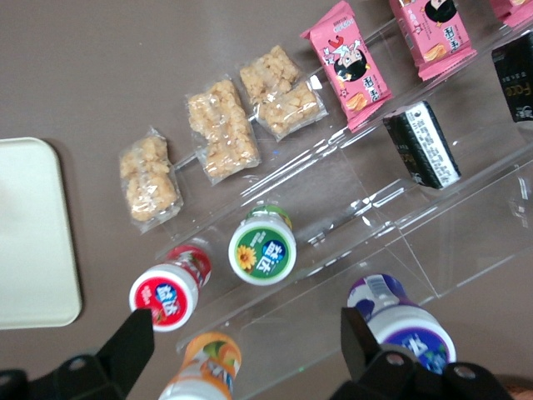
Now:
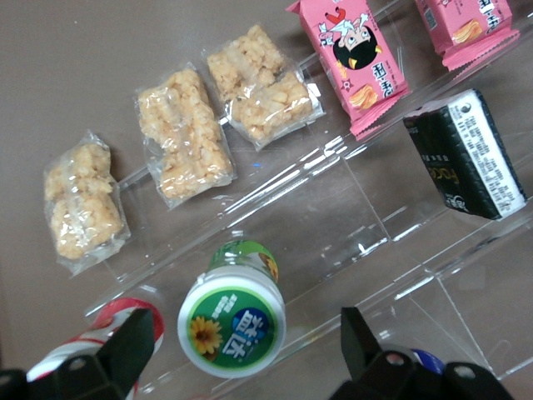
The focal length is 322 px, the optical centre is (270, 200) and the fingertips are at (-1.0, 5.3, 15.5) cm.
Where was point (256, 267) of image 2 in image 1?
[277, 217]
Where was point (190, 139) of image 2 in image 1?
[228, 133]
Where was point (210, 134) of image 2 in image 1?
[243, 129]
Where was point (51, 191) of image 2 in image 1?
[125, 171]
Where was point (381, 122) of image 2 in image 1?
[371, 119]
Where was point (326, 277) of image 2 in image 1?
[326, 234]
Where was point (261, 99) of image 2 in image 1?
[280, 103]
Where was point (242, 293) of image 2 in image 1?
[269, 231]
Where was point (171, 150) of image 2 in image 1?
[213, 141]
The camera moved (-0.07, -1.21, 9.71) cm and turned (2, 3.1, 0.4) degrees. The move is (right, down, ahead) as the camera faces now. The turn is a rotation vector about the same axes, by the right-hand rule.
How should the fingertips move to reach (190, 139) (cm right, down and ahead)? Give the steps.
In image 1: (228, 133)
Lens distortion: small
Without the rotation = (228, 133) rotated by (-2, -3.1, -0.4) degrees = (210, 144)
Disparity in x = 210 - 190 = 20 px
Pixels from centre = 210 - 270 = -60 px
Depth = (focal length * move right - pixels from centre * move ahead) / disparity = (322 * (-0.07) - (-60) * 9.71) / 20 = (-22.54 - (-582.6)) / 20 = 560.06 / 20 = 28.0 cm
Right of the camera = (x - centre x) * depth / focal length = (190 - 270) * 28.0 / 322 = -7.0 cm
Down from the camera = (y - centre y) * depth / focal length = (139 - 200) * 28.0 / 322 = -5.3 cm
From the fingertips = (right, down, depth) - fingertips = (-7.0, -5.3, 28.0) - (-1.0, 5.3, 15.5) = (-6.0, -10.6, 12.5) cm
Would the fingertips close on that exact spot? no
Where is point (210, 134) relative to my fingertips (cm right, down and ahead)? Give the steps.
In image 1: (243, 129)
Lens distortion: small
Without the rotation = (243, 129) rotated by (-2, -3.1, -0.4) degrees = (225, 141)
Disparity in x = 225 - 210 = 15 px
Pixels from centre = 225 - 270 = -45 px
Depth = (focal length * move right - pixels from centre * move ahead) / disparity = (322 * (-0.07) - (-45) * 9.71) / 15 = (-22.54 - (-436.95)) / 15 = 414.41 / 15 = 27.6 cm
Right of the camera = (x - centre x) * depth / focal length = (210 - 270) * 27.6 / 322 = -5.1 cm
Down from the camera = (y - centre y) * depth / focal length = (134 - 200) * 27.6 / 322 = -5.7 cm
From the fingertips = (right, down, depth) - fingertips = (-5.1, -5.7, 27.6) - (-1.0, 5.3, 15.5) = (-4.1, -11.0, 12.1) cm
Would the fingertips close on that exact spot? no
